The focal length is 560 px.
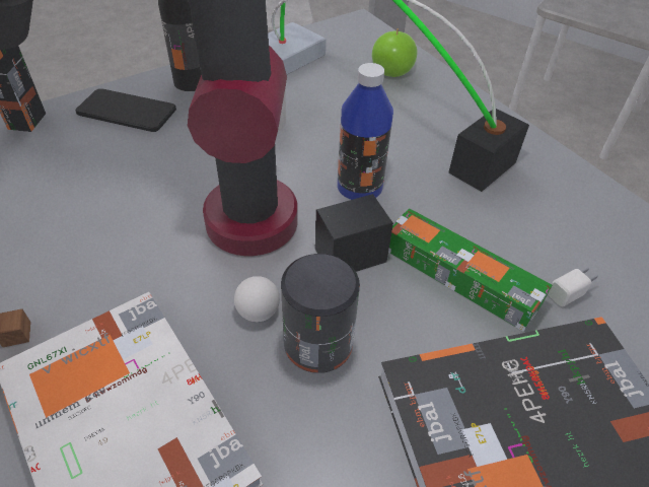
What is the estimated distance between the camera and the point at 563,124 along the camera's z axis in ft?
7.46

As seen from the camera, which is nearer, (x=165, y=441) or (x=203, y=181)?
(x=165, y=441)

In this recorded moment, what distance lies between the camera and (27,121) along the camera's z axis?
2.713ft

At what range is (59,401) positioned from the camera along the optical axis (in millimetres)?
527

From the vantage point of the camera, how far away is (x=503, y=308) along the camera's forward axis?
62.0cm

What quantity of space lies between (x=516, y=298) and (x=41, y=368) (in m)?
0.49

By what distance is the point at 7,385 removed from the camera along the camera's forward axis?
1.762 feet

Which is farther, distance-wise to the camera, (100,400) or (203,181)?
(203,181)

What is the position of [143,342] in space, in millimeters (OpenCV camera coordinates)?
(-187, 102, 574)

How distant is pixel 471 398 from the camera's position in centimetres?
53.5

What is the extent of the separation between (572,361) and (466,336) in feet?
0.35

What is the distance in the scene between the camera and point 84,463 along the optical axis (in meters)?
0.49

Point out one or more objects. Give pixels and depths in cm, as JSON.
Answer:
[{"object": "ball", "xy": [257, 298], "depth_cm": 58.6}, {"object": "book", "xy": [121, 408], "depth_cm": 52.5}, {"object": "box", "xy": [469, 269], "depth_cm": 63.1}, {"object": "charger", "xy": [570, 286], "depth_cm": 63.0}]

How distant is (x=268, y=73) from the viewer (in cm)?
55.1

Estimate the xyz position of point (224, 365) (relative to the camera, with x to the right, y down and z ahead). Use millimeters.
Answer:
(-104, 128, 582)

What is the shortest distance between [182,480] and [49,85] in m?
2.35

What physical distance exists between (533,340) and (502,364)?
0.05 m
